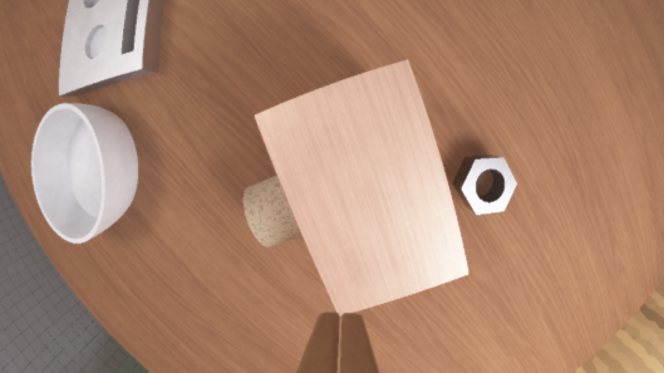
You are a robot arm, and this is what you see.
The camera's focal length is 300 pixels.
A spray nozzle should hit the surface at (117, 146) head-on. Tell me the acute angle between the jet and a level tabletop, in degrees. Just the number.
5

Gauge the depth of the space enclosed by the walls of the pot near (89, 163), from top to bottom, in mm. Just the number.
42

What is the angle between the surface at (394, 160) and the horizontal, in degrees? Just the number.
0

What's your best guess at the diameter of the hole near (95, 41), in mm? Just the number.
30

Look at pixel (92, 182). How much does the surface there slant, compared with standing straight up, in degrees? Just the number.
90

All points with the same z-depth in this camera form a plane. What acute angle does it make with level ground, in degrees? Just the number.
12

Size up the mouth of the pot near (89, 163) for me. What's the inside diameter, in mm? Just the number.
108

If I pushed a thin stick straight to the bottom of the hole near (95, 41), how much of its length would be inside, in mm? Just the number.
7

